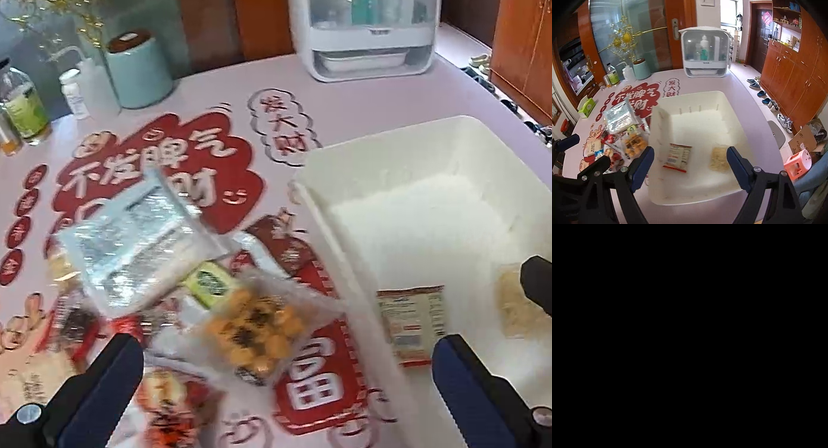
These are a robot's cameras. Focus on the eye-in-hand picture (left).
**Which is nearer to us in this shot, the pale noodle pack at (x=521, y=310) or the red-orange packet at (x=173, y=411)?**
the red-orange packet

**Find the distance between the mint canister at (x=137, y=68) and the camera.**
22.7 in

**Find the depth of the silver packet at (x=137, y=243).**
14.0 in

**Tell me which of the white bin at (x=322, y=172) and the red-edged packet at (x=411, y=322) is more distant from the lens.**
the white bin

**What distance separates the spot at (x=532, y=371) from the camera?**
10.5 in

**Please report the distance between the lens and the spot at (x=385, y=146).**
15.0 in

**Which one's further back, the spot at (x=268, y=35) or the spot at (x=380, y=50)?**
the spot at (x=268, y=35)

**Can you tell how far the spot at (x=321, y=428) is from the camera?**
10.7 in

